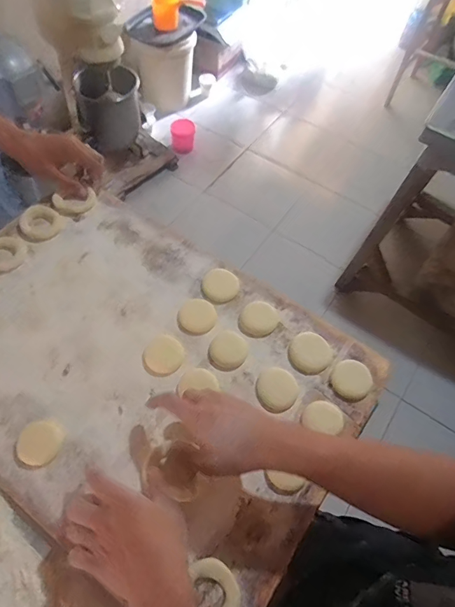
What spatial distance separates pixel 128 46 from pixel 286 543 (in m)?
2.290

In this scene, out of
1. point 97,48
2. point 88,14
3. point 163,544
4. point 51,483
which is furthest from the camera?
point 97,48

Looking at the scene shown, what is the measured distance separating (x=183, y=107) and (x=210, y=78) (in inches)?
8.98

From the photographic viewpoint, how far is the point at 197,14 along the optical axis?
2.118 m

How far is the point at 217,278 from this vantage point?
59.6 centimetres

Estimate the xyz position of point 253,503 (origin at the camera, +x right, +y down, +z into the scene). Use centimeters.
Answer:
(2.8, 23.0, 45.7)

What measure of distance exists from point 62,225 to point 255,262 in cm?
138.8

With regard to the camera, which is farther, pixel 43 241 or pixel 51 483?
pixel 43 241

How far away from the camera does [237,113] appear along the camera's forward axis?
257.5cm

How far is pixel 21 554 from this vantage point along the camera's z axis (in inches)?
16.23

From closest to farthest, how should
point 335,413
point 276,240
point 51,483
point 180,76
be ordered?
1. point 51,483
2. point 335,413
3. point 276,240
4. point 180,76

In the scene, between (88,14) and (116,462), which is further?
(88,14)

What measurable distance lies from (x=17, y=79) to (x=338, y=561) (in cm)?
143.8

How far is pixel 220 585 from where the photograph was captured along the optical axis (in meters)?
0.413

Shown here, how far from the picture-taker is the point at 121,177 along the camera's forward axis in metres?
1.901

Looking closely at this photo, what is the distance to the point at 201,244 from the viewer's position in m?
2.107

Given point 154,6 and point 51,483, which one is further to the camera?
point 154,6

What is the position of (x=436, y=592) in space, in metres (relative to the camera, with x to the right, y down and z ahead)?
(0.155, 0.217, 0.308)

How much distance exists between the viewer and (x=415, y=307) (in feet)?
5.273

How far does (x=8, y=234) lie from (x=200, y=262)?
1.006ft

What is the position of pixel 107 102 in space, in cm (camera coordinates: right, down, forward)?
(-50.1, -83.2, 165.4)

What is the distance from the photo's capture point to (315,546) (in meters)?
0.598

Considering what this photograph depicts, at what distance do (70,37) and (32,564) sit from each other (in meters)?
1.583
